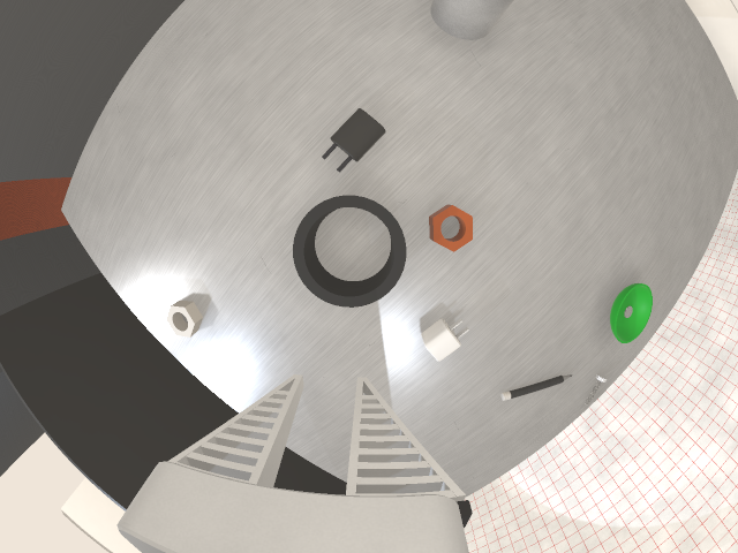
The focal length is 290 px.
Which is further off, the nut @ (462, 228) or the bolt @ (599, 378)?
the bolt

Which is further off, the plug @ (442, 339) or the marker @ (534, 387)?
the marker

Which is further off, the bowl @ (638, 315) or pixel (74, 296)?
pixel (74, 296)

